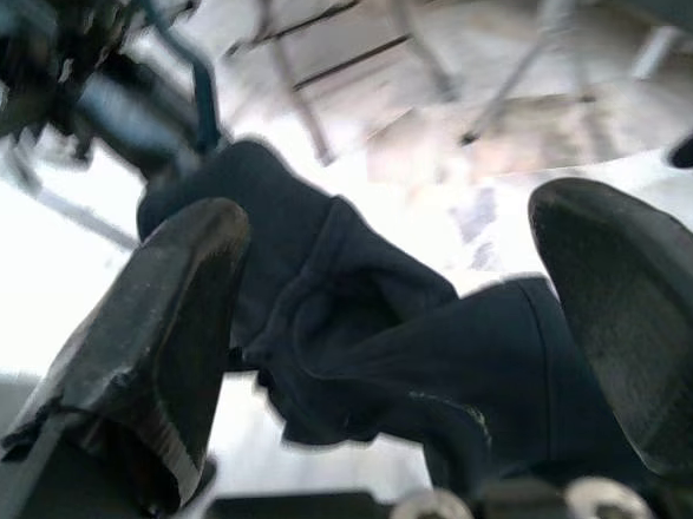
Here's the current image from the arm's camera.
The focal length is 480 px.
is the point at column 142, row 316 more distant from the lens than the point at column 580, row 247 No
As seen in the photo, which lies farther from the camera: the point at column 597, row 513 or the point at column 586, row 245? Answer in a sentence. Of the point at column 597, row 513 and the point at column 586, row 245, the more distant from the viewpoint is the point at column 586, row 245.
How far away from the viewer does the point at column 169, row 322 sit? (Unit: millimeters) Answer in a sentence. The range from the camera to the point at column 169, row 322 is 62 millimetres.
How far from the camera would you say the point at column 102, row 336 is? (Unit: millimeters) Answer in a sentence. The distance between the lens and the point at column 102, row 336 is 64 millimetres.
